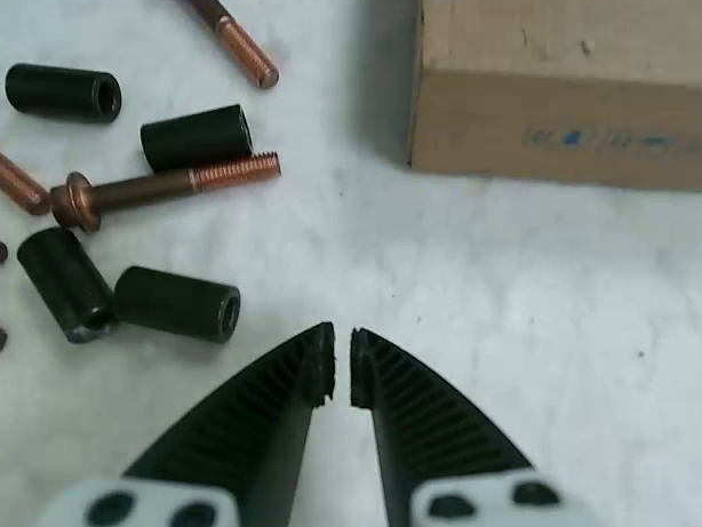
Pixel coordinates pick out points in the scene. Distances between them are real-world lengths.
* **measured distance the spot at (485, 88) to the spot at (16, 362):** 0.156 m
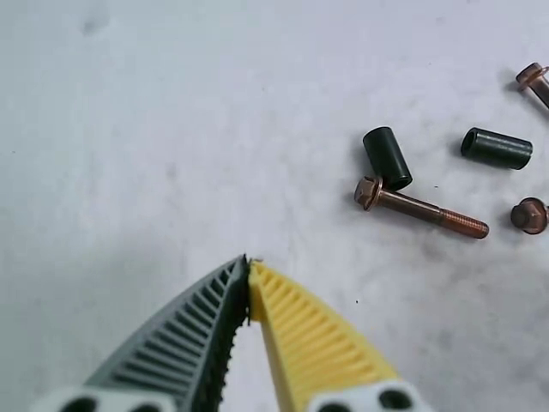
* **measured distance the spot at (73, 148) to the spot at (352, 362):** 0.196 m
